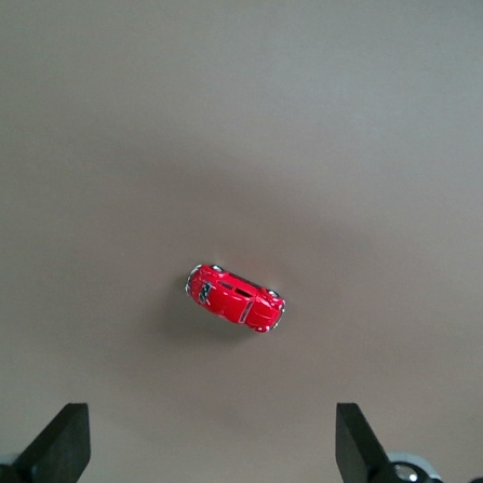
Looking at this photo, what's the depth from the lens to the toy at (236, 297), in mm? approximately 445mm
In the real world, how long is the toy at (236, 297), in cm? approximately 11.2cm
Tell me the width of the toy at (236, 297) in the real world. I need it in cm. approximately 4.9cm
